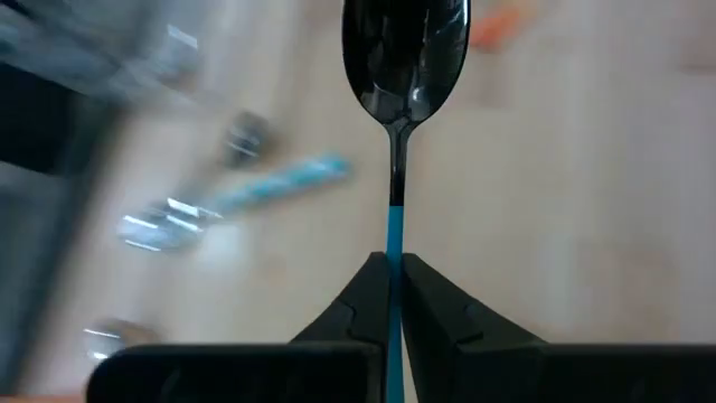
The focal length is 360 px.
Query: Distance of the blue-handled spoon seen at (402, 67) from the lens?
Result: 10.0 centimetres from the camera.
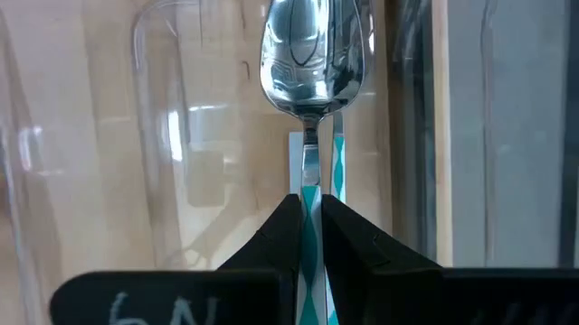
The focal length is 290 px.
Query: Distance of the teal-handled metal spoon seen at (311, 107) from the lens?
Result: 10.6 centimetres from the camera.
